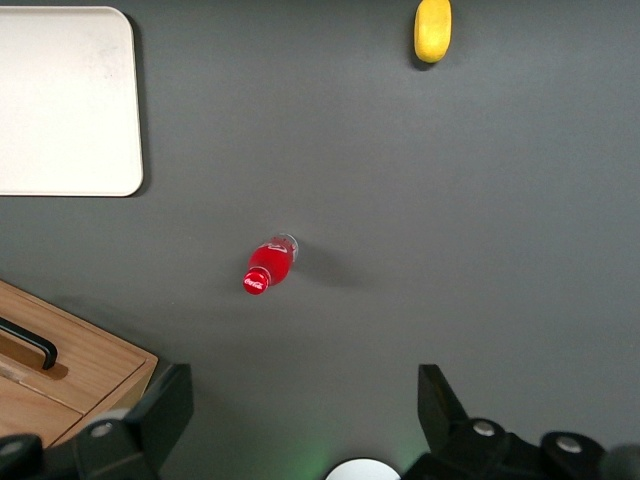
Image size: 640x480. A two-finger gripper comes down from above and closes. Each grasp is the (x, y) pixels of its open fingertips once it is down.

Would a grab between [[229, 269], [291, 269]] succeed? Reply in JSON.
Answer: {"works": true}

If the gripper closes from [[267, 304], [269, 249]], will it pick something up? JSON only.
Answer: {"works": true}

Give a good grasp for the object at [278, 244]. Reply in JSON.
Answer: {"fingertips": [[248, 256], [253, 298]]}

